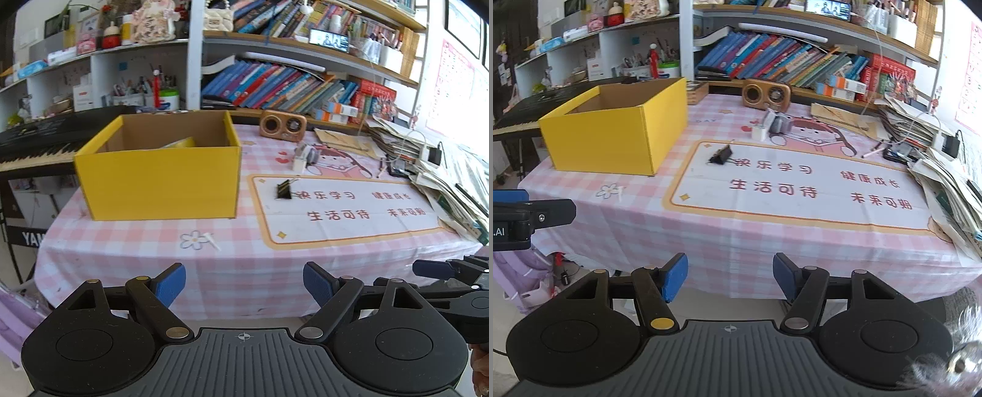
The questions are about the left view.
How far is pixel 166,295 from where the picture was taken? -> 105 millimeters.
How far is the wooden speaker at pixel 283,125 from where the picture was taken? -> 633 millimeters.
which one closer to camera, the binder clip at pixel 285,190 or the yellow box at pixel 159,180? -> The yellow box.
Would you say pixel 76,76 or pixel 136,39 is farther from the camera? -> Pixel 76,76.
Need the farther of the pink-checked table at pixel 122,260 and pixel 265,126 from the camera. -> Pixel 265,126.
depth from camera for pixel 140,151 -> 262 millimeters.
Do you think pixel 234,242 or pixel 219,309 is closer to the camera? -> Pixel 234,242.
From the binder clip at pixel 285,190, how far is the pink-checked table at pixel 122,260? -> 297 millimeters.
